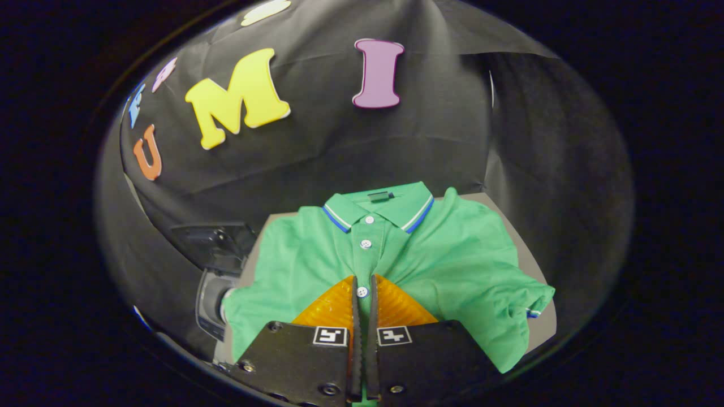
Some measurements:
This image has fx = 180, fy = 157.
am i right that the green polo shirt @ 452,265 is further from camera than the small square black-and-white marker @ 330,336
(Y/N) Y
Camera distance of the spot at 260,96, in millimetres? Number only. 368
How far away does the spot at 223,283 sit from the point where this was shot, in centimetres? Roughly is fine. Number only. 36
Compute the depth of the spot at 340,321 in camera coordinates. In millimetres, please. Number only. 76
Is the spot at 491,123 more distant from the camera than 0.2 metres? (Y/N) Y
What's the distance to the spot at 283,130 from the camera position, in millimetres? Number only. 472
